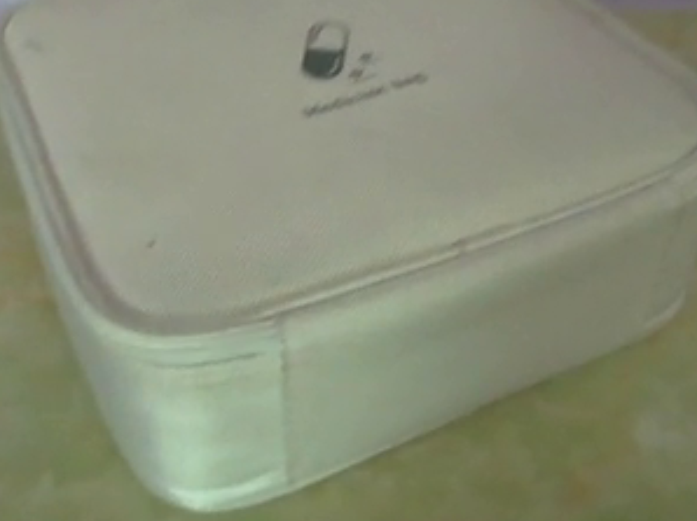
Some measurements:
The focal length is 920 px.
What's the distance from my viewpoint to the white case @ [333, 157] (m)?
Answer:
Roughly 0.33 metres from the viewpoint.
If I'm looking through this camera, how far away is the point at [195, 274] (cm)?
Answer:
I'd say 29 centimetres.
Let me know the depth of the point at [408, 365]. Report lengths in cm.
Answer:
About 31 centimetres from the camera.
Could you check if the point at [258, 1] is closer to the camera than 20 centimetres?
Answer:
no
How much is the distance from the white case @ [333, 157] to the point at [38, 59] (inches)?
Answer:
Just about 5 inches.
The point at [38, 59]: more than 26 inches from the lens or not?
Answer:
no
